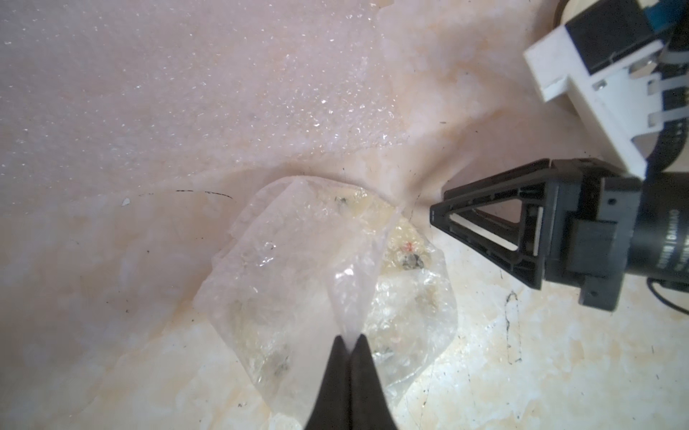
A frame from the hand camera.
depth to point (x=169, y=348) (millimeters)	190
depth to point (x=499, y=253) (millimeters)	164
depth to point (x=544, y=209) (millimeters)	139
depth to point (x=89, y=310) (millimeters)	189
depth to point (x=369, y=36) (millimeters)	240
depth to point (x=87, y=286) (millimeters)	192
